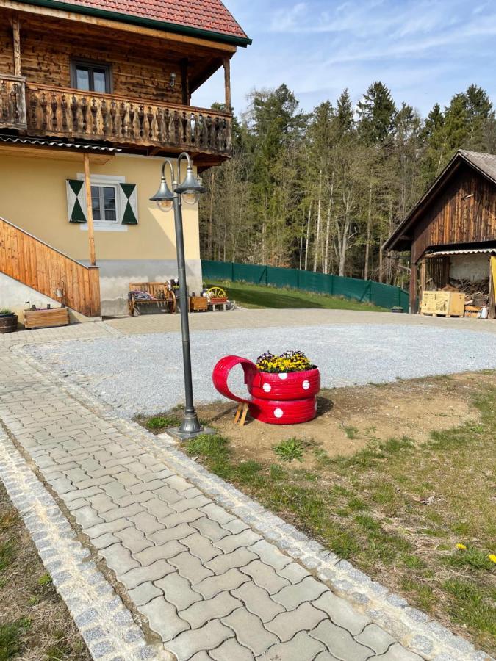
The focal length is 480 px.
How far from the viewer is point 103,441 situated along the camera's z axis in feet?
15.5

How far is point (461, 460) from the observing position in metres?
4.24

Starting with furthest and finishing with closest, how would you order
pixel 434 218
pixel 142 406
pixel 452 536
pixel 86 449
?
pixel 434 218, pixel 142 406, pixel 86 449, pixel 452 536

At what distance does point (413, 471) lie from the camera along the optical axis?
401 centimetres

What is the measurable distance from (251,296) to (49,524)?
21437mm

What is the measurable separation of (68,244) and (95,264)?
0.91 m

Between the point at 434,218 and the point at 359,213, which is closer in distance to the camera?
the point at 434,218

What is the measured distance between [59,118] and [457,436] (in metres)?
12.5

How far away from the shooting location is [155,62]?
50.3ft

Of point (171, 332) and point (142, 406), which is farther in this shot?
point (171, 332)

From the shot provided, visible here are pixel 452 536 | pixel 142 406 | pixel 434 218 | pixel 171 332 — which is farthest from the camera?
pixel 434 218

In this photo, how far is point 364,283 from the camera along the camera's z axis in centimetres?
2898

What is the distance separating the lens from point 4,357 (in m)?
8.69

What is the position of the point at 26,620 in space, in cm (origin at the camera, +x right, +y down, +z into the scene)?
(-108, 141, 233)

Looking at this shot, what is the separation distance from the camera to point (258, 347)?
31.1ft

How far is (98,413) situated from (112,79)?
12768 mm

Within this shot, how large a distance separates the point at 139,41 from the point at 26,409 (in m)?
12.7

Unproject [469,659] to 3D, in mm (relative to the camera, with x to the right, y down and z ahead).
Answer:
(945, 1403, 2043)

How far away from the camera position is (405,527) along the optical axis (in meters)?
3.14

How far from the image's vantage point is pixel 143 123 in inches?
550

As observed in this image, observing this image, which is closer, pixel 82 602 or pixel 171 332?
pixel 82 602

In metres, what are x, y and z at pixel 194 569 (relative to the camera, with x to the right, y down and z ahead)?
(-0.30, 1.33, 2.67)

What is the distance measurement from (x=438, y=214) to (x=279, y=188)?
70.5 ft
